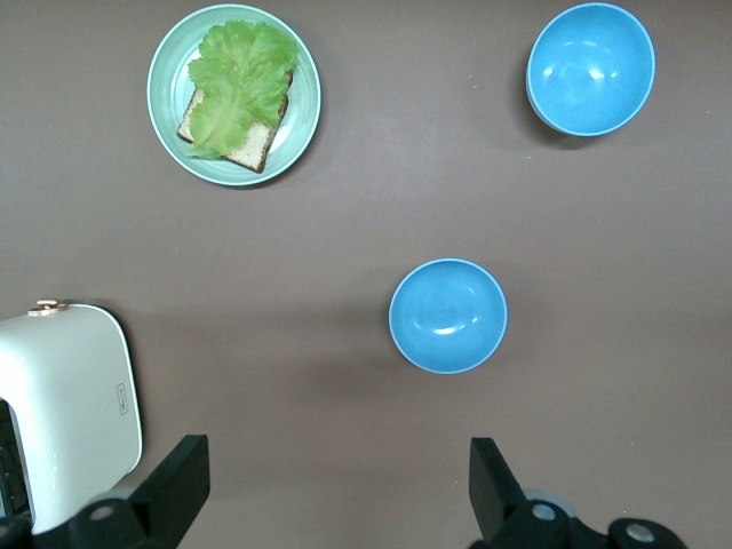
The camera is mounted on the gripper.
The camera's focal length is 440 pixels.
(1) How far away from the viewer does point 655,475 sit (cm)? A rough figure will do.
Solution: 58
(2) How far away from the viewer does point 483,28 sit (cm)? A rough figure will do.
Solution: 51
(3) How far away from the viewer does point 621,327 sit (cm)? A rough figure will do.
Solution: 55
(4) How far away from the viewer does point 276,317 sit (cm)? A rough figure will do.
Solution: 56
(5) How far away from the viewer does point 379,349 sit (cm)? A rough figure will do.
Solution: 56
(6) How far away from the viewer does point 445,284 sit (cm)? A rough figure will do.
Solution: 54
